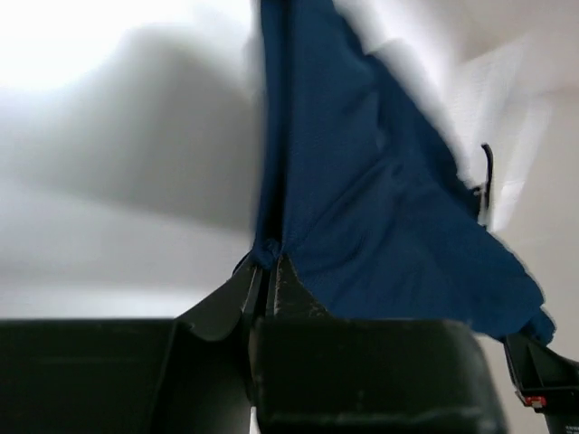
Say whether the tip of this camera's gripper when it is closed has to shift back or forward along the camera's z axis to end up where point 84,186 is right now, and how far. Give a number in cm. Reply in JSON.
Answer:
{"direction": "forward", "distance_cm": 20.5}

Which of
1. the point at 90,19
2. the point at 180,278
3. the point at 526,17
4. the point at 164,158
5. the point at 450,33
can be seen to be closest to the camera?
the point at 90,19

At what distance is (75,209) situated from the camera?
354mm

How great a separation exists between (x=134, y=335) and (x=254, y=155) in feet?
1.495

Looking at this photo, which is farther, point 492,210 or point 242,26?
point 492,210

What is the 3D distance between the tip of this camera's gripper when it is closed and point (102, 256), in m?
0.300

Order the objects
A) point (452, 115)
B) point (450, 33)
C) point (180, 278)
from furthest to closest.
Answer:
1. point (452, 115)
2. point (450, 33)
3. point (180, 278)

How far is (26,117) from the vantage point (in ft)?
1.023

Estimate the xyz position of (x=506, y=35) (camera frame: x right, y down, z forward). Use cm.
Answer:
(40.8, -33.7, 64.1)

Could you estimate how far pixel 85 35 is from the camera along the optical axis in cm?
32.5

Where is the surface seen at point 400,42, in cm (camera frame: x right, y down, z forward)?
(20.4, -30.8, 61.1)

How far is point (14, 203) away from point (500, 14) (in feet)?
2.451

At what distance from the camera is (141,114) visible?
1.223ft

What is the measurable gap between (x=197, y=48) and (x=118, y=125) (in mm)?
124

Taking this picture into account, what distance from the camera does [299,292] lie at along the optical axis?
0.098 m

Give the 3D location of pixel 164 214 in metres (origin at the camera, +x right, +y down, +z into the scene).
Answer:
(-0.138, -0.007, 0.415)

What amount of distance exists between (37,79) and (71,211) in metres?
0.123

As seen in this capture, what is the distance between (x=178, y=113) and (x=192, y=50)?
0.232ft

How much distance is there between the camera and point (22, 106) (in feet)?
1.011

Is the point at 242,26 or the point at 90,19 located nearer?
the point at 90,19

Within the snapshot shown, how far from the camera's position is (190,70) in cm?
39.4

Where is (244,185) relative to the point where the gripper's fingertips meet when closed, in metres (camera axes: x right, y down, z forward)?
(-0.045, -0.063, 0.327)

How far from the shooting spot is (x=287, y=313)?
3.28 inches

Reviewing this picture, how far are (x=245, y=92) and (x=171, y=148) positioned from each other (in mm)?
121

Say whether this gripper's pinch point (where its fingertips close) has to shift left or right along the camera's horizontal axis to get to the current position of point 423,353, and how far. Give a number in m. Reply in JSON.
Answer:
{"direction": "right", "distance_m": 0.018}

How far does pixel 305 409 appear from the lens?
2.9cm

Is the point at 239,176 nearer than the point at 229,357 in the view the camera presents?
No
